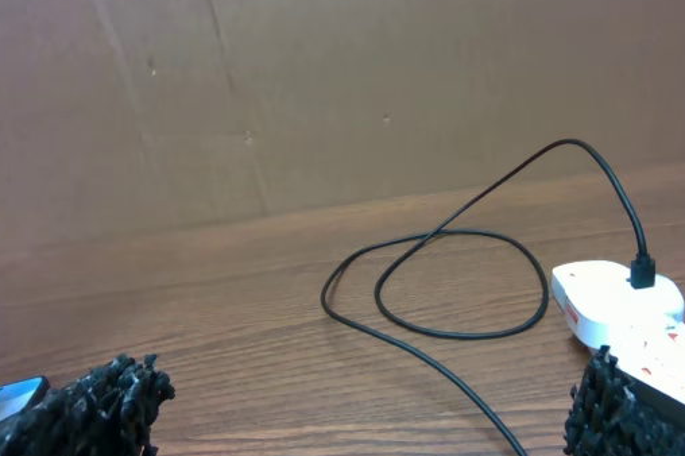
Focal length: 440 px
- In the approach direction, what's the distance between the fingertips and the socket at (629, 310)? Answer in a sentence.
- Along where the gripper points, the separation between its tips and the socket at (629, 310) is 16.2 centimetres.
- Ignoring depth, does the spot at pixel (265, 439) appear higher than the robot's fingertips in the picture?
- No.
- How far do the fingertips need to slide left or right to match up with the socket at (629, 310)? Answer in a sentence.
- To line the gripper up with the socket at (629, 310), it needs to move 16.9 centimetres right.
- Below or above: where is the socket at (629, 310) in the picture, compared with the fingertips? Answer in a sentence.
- The socket at (629, 310) appears above the fingertips in the picture.
